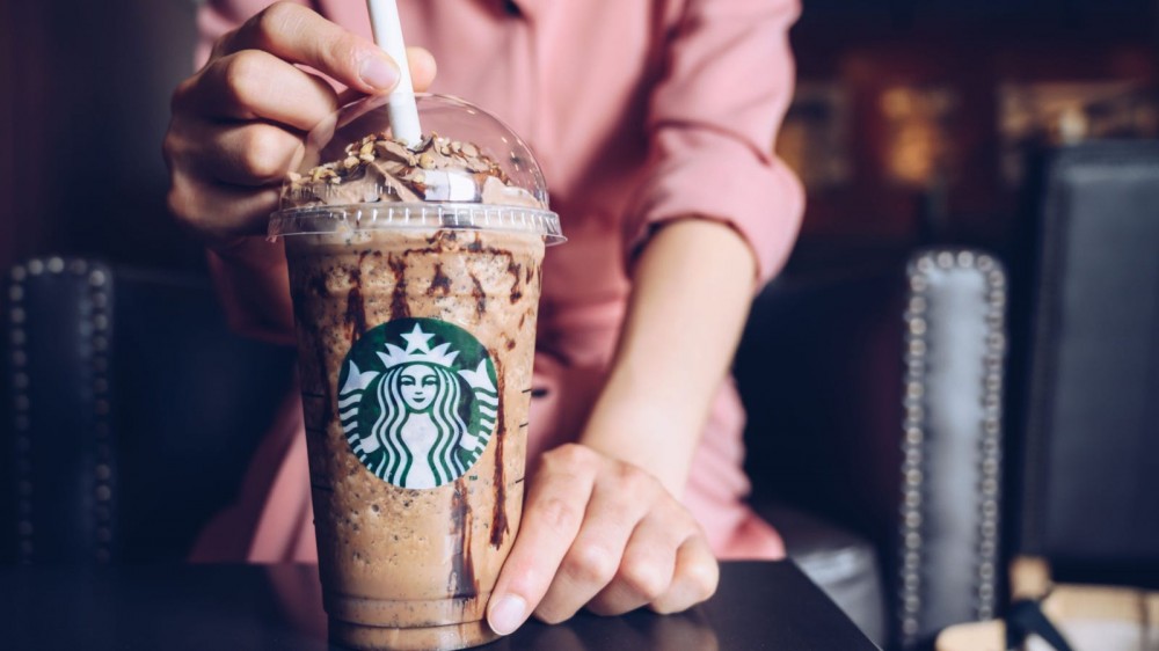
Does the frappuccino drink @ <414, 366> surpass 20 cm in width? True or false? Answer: False
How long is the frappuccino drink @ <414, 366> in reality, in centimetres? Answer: About 18.9 cm
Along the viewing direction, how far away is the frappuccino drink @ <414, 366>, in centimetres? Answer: About 45.7 cm
